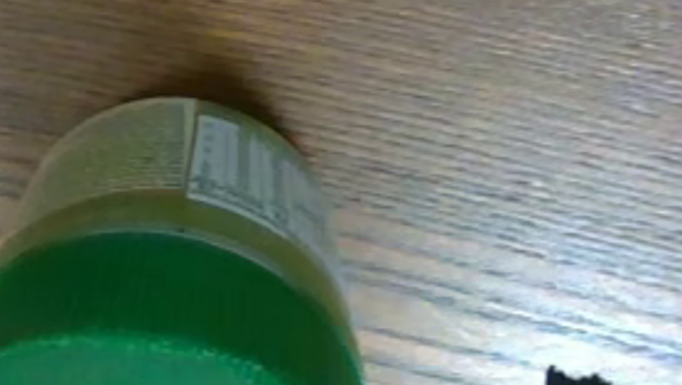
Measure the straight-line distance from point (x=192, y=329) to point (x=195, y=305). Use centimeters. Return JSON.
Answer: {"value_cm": 0.4}
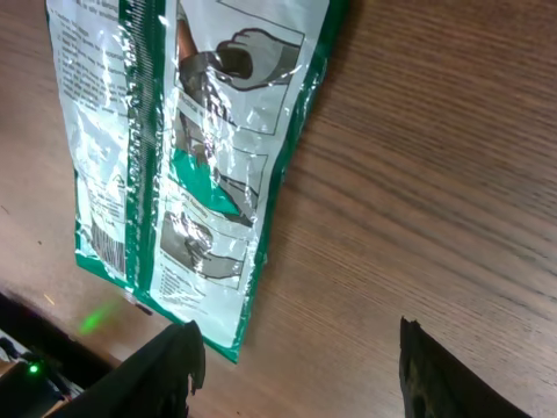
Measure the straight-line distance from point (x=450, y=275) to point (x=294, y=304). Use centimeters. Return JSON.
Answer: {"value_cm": 8.7}
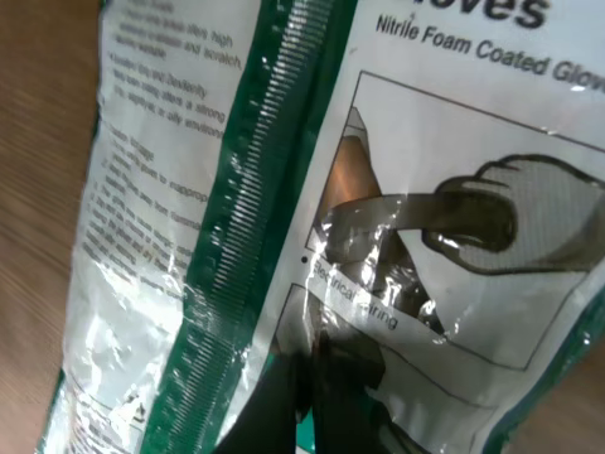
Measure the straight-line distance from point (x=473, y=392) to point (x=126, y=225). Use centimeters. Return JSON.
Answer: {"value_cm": 9.2}
